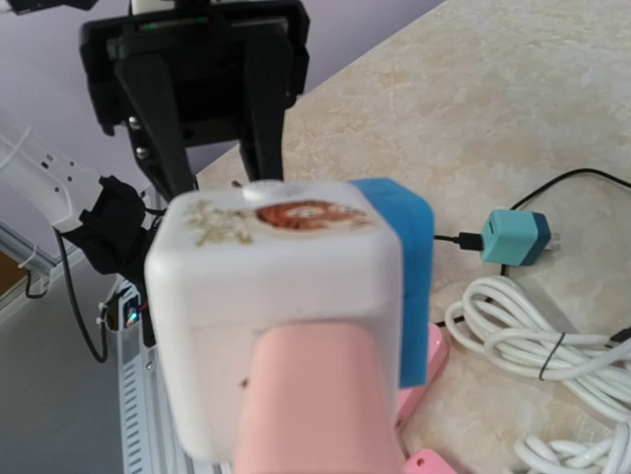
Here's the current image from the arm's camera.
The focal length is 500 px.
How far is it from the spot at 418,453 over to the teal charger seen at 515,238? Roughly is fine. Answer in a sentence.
I get 17 cm.
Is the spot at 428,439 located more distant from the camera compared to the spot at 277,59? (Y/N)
Y
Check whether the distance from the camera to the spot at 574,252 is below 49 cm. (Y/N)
Y
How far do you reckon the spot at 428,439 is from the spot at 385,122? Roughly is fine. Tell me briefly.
Approximately 37 cm.
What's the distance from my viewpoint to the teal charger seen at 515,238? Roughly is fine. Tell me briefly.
Roughly 36 cm from the viewpoint.
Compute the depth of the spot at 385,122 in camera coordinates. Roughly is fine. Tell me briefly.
58 cm.
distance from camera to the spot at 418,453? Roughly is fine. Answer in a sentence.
That's 33 cm.
